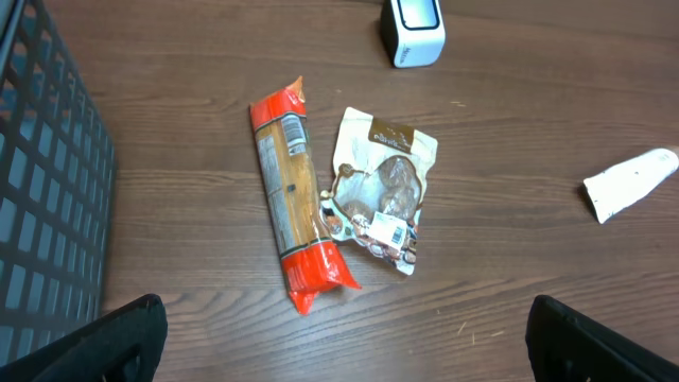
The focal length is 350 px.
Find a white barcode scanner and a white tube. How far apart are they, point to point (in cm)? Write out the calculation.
White barcode scanner: pixel (411, 19), depth ≈ 56.6 cm
White tube: pixel (630, 179), depth ≈ 55.7 cm
Gap across the image ≈ 44.5 cm
Depth gap = 56.6 - 55.7 = 0.9 cm
Total distance = sqrt(gap across the image^2 + depth gap^2) = sqrt(44.5^2 + 0.9^2) = 44.5 cm
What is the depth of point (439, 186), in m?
0.53
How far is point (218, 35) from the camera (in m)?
0.57
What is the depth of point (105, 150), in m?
0.39
